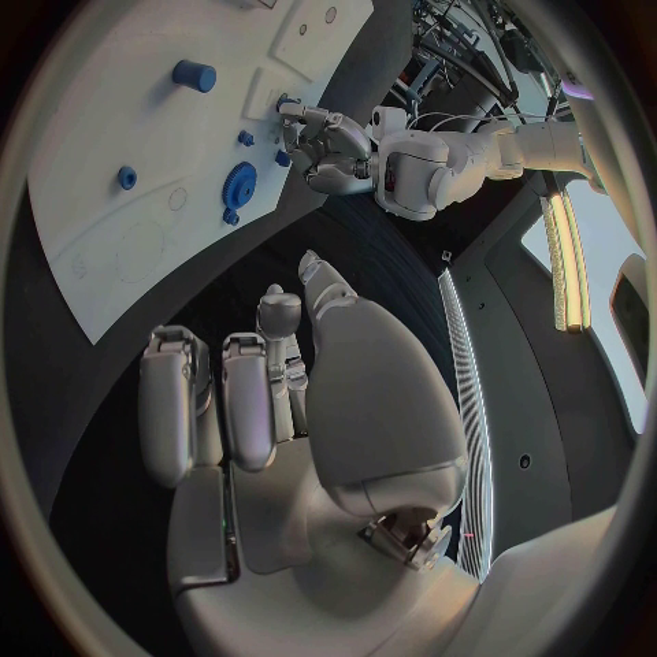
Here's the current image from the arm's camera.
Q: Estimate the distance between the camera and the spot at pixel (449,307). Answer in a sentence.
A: Seen from the camera, the spot at pixel (449,307) lies at a depth of 2.20 meters.
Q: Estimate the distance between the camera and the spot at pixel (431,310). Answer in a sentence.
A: Seen from the camera, the spot at pixel (431,310) lies at a depth of 1.87 meters.
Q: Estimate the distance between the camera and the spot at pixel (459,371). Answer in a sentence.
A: Seen from the camera, the spot at pixel (459,371) lies at a depth of 1.58 meters.
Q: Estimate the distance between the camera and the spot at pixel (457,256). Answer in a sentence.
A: Seen from the camera, the spot at pixel (457,256) lies at a depth of 2.47 meters.
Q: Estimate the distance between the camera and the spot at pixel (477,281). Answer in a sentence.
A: Seen from the camera, the spot at pixel (477,281) lies at a depth of 1.96 meters.
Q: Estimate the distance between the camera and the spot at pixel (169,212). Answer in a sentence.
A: Seen from the camera, the spot at pixel (169,212) lies at a depth of 0.14 meters.
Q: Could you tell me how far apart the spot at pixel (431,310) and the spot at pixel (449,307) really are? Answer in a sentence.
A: distance from the spot at pixel (431,310) to the spot at pixel (449,307) is roughly 0.62 meters
